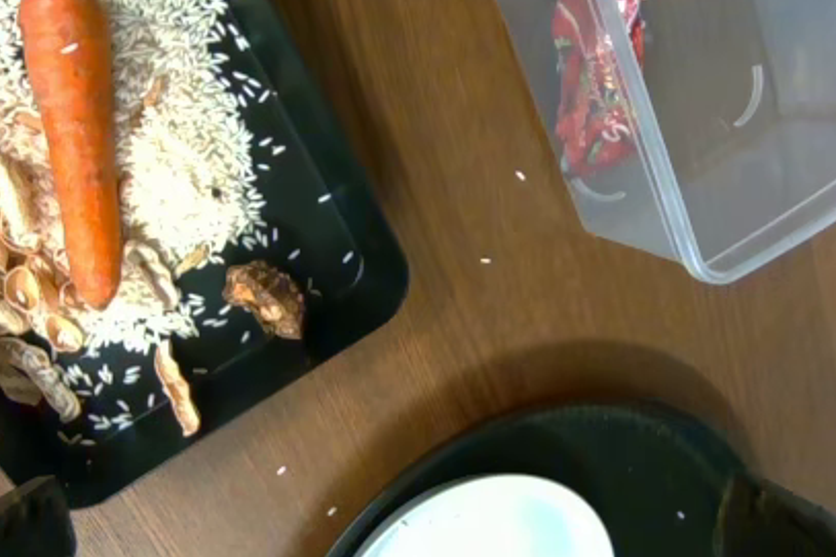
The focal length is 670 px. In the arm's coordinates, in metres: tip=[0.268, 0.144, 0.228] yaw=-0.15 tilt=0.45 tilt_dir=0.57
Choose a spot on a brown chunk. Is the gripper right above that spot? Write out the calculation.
Brown chunk: pixel (263, 292)
Where the gripper would land: (225, 267)
Error right in the picture ≈ 0.016 m
Error up in the picture ≈ -0.010 m
Picture right, in the arm's axes = (cos(yaw), sin(yaw)) = (cos(-0.15), sin(-0.15)) = (0.989, -0.149)
Picture up, in the arm's axes = (-sin(yaw), cos(yaw)) = (0.149, 0.989)
Move = error right × picture right + error up × picture up = 0.016 × (0.989, -0.149) + (-0.010) × (0.149, 0.989) = (0.014, -0.012) m
Target = tip + move = (0.268, 0.144) + (0.014, -0.012) = (0.282, 0.132) m
Distance to move = √(0.014² + (-0.012)²) = 0.018 m
Lined up (within 0.02 m)? 0.018 < 0.02, so yes
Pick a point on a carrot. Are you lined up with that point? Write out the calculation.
Carrot: pixel (62, 15)
Where the gripper would land: (225, 267)
Error right in the picture ≈ -0.060 m
Error up in the picture ≈ 0.103 m
Picture right, in the arm's axes = (cos(yaw), sin(yaw)) = (cos(-0.15), sin(-0.15)) = (0.989, -0.149)
Picture up, in the arm's axes = (-sin(yaw), cos(yaw)) = (0.149, 0.989)
Move = error right × picture right + error up × picture up = -0.060 × (0.989, -0.149) + 0.103 × (0.149, 0.989) = (-0.044, 0.111) m
Target = tip + move = (0.268, 0.144) + (-0.044, 0.111) = (0.224, 0.255) m
Distance to move = √((-0.044)² + 0.111²) = 0.119 m
Lined up (within 0.02 m)? 0.119 ≥ 0.02, so no
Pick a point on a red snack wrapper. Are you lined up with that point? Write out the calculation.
Red snack wrapper: pixel (592, 128)
Where the gripper would land: (225, 267)
Error right in the picture ≈ 0.165 m
Error up in the picture ≈ 0.067 m
Picture right, in the arm's axes = (cos(yaw), sin(yaw)) = (cos(-0.15), sin(-0.15)) = (0.989, -0.149)
Picture up, in the arm's axes = (-sin(yaw), cos(yaw)) = (0.149, 0.989)
Move = error right × picture right + error up × picture up = 0.165 × (0.989, -0.149) + 0.067 × (0.149, 0.989) = (0.173, 0.042) m
Target = tip + move = (0.268, 0.144) + (0.173, 0.042) = (0.441, 0.186) m
Distance to move = √(0.173² + 0.042²) = 0.178 m
Lined up (within 0.02 m)? 0.178 ≥ 0.02, so no
